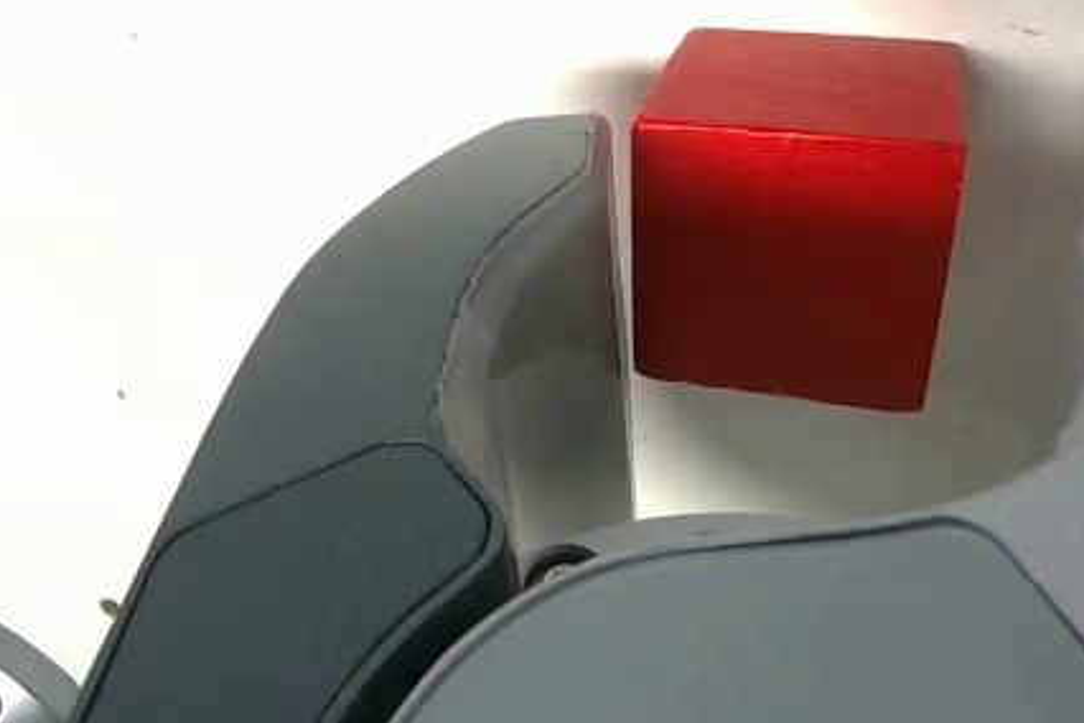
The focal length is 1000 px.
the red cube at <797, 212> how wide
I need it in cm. approx. 4.0 cm
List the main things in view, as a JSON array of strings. ["red cube", "grey gripper", "white surface"]
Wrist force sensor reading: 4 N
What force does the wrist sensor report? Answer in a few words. 4 N
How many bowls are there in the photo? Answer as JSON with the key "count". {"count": 0}
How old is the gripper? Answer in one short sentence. I can't tell its age from a photo.
